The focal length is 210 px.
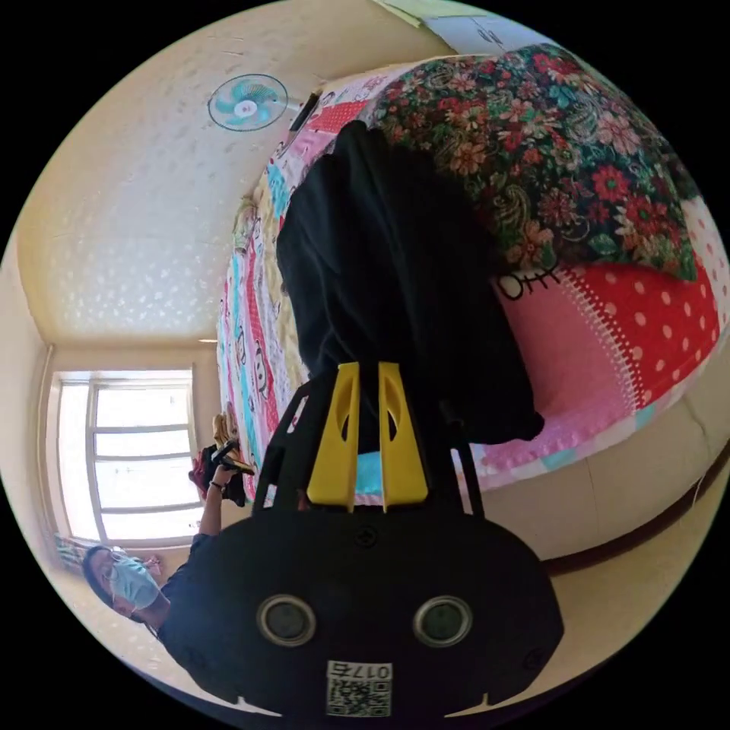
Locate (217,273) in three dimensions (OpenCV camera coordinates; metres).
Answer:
(-1.141, -0.750, 1.286)

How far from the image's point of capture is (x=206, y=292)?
54.69 inches

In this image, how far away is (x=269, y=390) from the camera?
0.484m

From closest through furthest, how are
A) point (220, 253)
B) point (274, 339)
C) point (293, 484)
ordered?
1. point (293, 484)
2. point (274, 339)
3. point (220, 253)

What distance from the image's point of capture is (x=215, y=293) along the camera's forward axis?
4.744 feet

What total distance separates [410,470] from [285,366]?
378 mm

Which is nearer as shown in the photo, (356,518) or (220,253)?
(356,518)

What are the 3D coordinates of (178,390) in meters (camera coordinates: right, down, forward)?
(-1.998, 0.197, 1.727)

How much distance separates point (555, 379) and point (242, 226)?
1.202 meters

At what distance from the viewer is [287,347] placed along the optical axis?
15.34 inches

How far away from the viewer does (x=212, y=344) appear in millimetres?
1953

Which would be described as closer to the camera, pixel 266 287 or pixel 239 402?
pixel 266 287

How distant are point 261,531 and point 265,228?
84.1 cm

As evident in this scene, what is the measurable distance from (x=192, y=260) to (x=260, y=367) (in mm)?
1349

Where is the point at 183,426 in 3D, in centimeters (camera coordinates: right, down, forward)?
(-180.0, 53.3, 159.2)

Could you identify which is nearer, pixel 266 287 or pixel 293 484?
pixel 293 484

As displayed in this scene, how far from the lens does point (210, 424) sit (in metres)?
1.661

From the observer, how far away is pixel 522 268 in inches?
4.32

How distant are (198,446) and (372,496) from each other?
2.088 meters

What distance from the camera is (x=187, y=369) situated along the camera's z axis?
1.710 meters

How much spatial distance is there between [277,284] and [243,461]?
0.861m

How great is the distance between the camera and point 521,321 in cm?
11.6

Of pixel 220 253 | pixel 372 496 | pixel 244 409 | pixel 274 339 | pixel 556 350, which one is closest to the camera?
pixel 556 350
